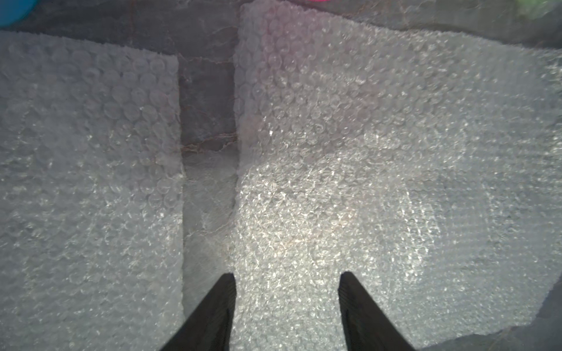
- Lateral shift needed to align the end effector with the bubble wrap at <92, 256>? Reply in plain English.
- That's 0.140 metres left.
- Is the bubble wrap at <92, 256> still farther away than 0.026 metres along the line the tool tip is pointing?
- yes
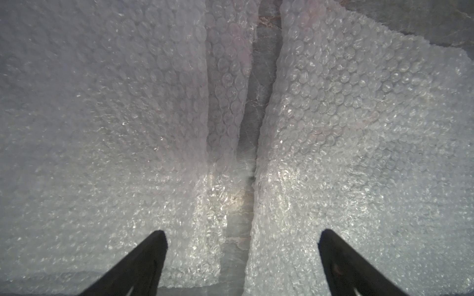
- Lateral shift needed to align the end effector with the bubble wrap at <366, 160>? Reply in plain English.
- That's 0.138 metres right.
- Is the bubble wrap at <366, 160> still farther away than 0.037 metres along the line the tool tip is pointing?
- yes
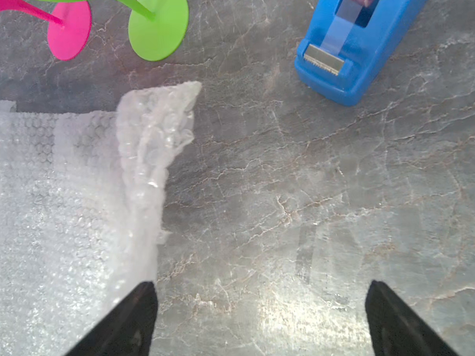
- Lateral shift needed to align the end effector with the bubble wrap at <58, 228>? Reply in plain English.
- That's 0.233 metres left.
- Is the bubble wrap at <58, 228> still farther away than 0.1 metres along the line the tool tip is pointing?
- yes
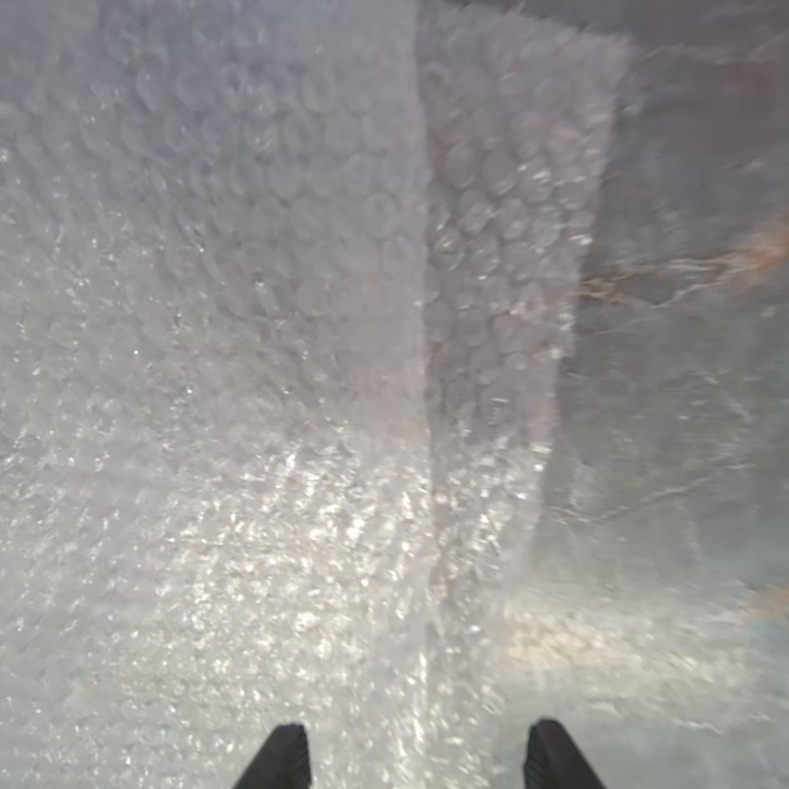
- Lateral shift needed to align the end effector with the bubble wrap at <64, 415>? Reply in plain English.
- That's 0.107 metres left.
- Is the bubble wrap at <64, 415> still farther away than 0.039 metres along the line the tool tip is pointing?
- yes
